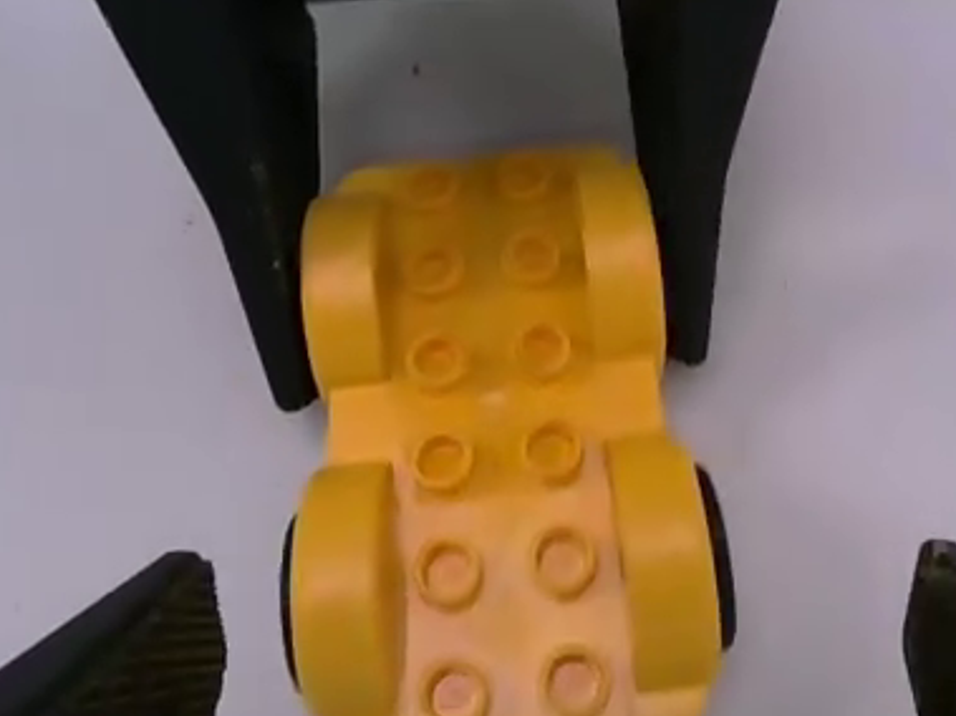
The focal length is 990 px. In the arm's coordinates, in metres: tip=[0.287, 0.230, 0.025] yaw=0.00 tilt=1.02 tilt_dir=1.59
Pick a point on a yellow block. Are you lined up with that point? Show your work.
Yellow block: pixel (508, 588)
Where the gripper would land, going straight down: (569, 669)
Offset right in the image ≈ -0.008 m
Offset up in the image ≈ 0.010 m
Image right, in the arm's axes = (cos(yaw), sin(yaw)) = (cos(0.00), sin(0.00)) = (1.000, 0.000)
Image up, in the arm's axes = (-sin(yaw), cos(yaw)) = (0.000, 1.000)
Move = offset right * image right + offset up * image up = -0.008 * (1.000, 0.000) + 0.010 * (0.000, 1.000) = (-0.008, 0.010) m
Target = tip + move = (0.287, 0.230) + (-0.008, 0.010) = (0.279, 0.240) m
Length of the move = sqrt((-0.008)^2 + 0.010^2) = 0.013 m
Lined up (within 0.02 m)? 0.013 < 0.02, so yes
